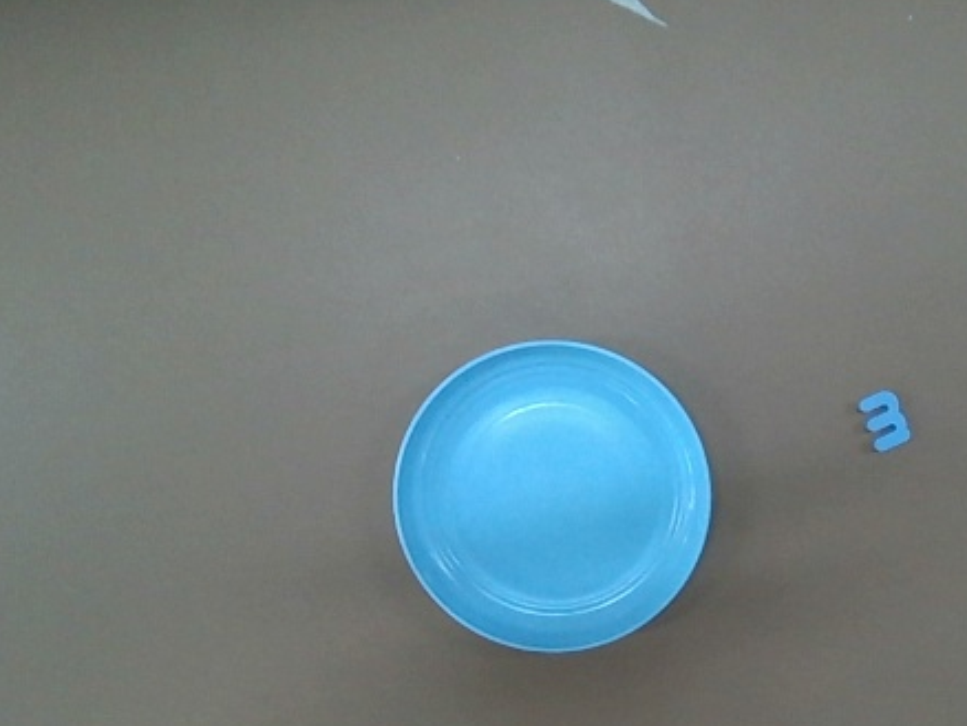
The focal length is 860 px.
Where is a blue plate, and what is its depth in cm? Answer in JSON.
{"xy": [550, 486], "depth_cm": 55.0}
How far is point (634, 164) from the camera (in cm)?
52.7
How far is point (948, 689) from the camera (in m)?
0.580
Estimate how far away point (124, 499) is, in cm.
55.3
